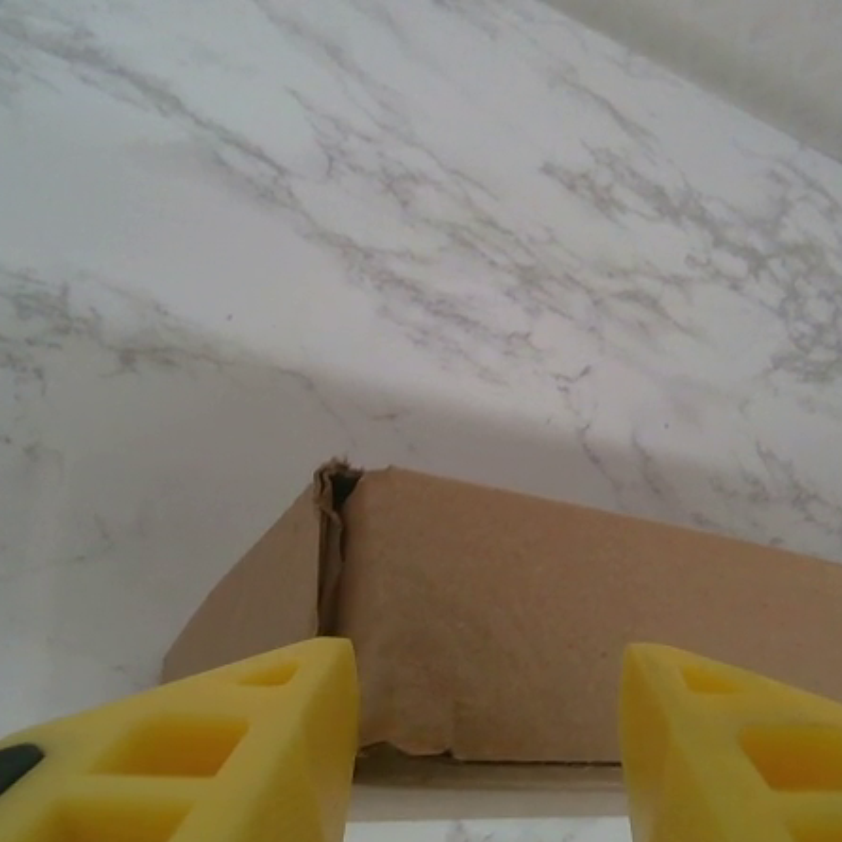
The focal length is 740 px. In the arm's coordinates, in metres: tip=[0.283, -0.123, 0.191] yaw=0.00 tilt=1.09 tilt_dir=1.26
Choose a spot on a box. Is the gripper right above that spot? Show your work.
Box: pixel (489, 605)
Going straight down, the gripper lands at: (425, 701)
Gap right in the image ≈ 0.010 m
Gap up in the image ≈ 0.016 m
Image right, in the arm's axes = (cos(yaw), sin(yaw)) = (cos(0.00), sin(0.00)) = (1.000, 0.000)
Image up, in the arm's axes = (-sin(yaw), cos(yaw)) = (0.000, 1.000)
Move = gap right * image right + gap up * image up = 0.010 * (1.000, 0.000) + 0.016 * (0.000, 1.000) = (0.010, 0.016) m
Goal = tip + move = (0.283, -0.123) + (0.010, 0.016) = (0.293, -0.107) m
Length of the move = sqrt(0.010^2 + 0.016^2) = 0.019 m
Lined up (within 0.02 m)? 0.019 < 0.02, so yes
